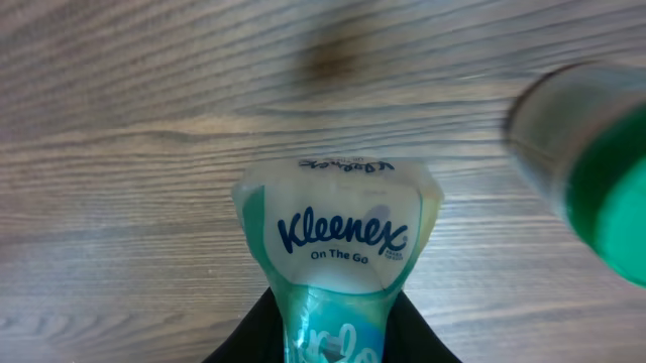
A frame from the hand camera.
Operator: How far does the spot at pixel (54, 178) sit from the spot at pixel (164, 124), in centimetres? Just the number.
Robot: 10.1
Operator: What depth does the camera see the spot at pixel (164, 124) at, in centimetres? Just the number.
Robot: 19.8
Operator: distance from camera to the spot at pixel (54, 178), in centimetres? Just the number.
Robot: 22.6
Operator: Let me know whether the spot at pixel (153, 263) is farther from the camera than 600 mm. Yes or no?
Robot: no
